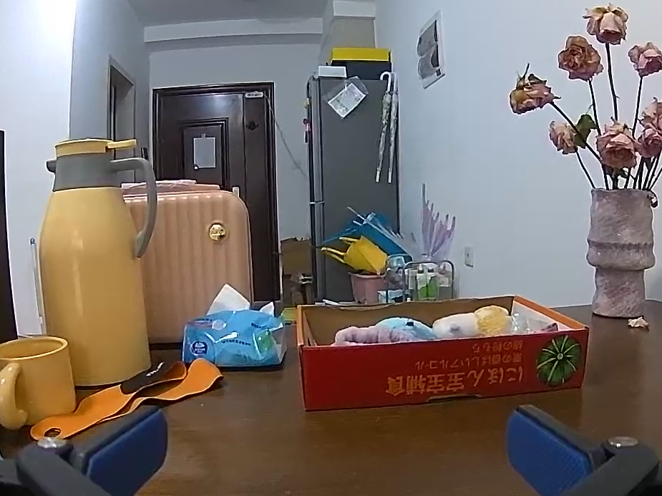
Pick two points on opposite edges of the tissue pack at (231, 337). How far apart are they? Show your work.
Actual span: about 13.3 cm
Endpoints: (182, 340), (283, 335)
Span in pixels = sqrt((283 - 182)^2 + (340 - 335)^2) = 101 px
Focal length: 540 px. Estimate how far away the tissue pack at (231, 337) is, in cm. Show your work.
Distance = focal length * actual span / span in pixels = 540 * 13.3 / 101 = 71.1 cm
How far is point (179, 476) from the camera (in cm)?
40.0
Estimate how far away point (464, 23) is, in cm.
207.2
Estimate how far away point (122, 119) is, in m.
3.94
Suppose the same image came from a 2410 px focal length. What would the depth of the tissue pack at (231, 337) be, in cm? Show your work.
Distance = focal length * actual span / span in pixels = 2410 * 13.3 / 101 = 317.4 cm
